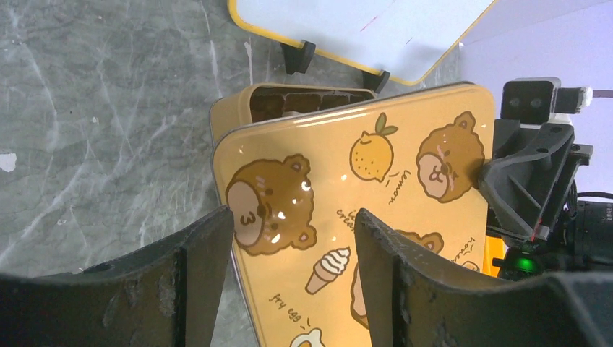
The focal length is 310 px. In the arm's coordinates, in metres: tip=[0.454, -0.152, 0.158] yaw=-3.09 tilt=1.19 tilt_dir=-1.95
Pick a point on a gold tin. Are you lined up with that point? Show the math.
Gold tin: at (388, 155)
Where the gripper would land if it went straight down: (250, 211)
Offset right in the picture: about 0.068 m
Offset up in the picture: about 0.036 m
Picture right, in the arm's axes = (cos(yaw), sin(yaw)) = (cos(-3.09), sin(-3.09)) = (-0.999, -0.052)
Picture up, in the arm's axes = (-sin(yaw), cos(yaw)) = (0.052, -0.999)
Move = offset right * picture right + offset up * picture up = 0.068 * (-0.999, -0.052) + 0.036 * (0.052, -0.999) = (-0.066, -0.039) m
Target = tip + move = (0.454, -0.152) + (-0.066, -0.039) = (0.388, -0.191) m
Distance to move = sqrt((-0.066)^2 + (-0.039)^2) = 0.077 m
Lined up (within 0.02 m)? 0.077 >= 0.02, so no
